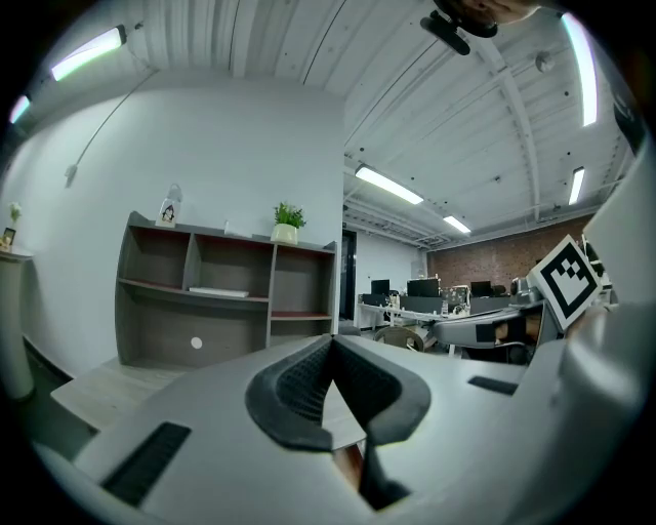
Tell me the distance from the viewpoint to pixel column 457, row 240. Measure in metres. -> Pixel column 457, row 240 sits about 3.718 m away.
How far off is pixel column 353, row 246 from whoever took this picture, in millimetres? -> Somewhere near 3771 mm.
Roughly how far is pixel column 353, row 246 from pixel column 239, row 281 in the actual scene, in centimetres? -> I'd say 337.2 cm.
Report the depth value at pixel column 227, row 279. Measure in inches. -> The depth is 21.8 in.
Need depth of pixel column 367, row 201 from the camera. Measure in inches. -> The camera is 108.0 in from pixel column 367, row 201.
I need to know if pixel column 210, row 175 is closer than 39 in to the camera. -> Yes
